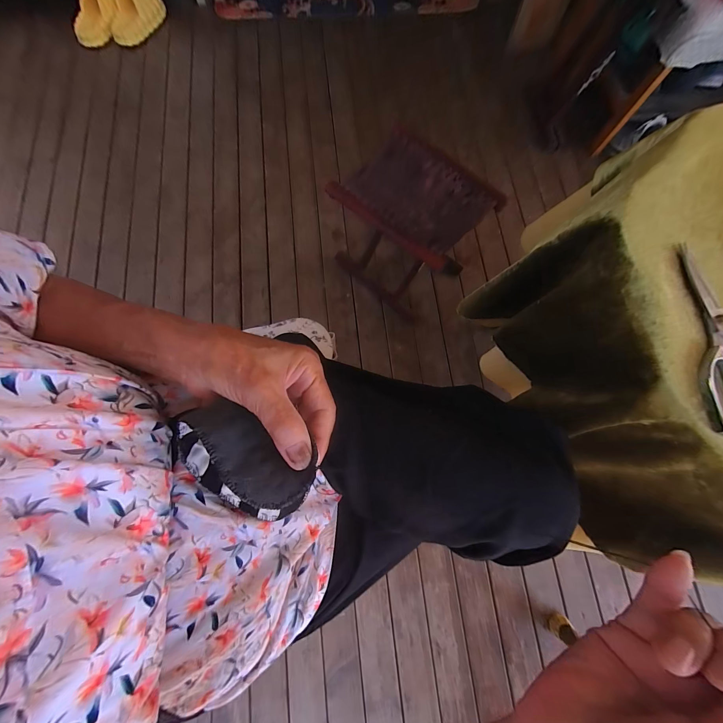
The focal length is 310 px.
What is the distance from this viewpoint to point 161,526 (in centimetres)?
20.6

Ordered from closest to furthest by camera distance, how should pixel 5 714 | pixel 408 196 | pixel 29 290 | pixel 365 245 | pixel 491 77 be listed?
1. pixel 5 714
2. pixel 29 290
3. pixel 408 196
4. pixel 365 245
5. pixel 491 77

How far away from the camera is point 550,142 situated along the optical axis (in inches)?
40.76

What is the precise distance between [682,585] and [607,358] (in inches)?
9.45

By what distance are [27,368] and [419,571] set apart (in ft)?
2.74

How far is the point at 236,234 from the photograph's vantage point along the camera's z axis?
0.89m

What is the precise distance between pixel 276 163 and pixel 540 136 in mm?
888

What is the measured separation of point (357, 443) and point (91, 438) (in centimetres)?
19.8

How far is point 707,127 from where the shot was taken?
347mm

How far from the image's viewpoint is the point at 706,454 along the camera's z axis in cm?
26.8

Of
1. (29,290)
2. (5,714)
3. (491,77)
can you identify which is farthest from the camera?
(491,77)

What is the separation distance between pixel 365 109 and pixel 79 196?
3.034 ft

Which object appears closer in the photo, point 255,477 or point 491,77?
point 255,477

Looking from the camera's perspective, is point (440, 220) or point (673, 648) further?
point (440, 220)

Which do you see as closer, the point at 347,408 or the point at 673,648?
the point at 673,648

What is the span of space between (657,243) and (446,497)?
329 millimetres

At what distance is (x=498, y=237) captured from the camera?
960 millimetres

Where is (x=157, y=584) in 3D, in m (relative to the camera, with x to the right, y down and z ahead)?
(-0.130, 0.143, 0.195)

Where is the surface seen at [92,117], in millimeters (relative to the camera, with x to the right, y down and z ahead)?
(-828, -751, 937)

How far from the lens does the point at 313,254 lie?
3.002 ft

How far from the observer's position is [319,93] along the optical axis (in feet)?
3.27

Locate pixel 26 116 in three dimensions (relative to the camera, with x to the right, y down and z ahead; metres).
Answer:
(-1.037, -0.756, 0.943)

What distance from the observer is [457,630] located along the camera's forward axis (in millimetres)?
681
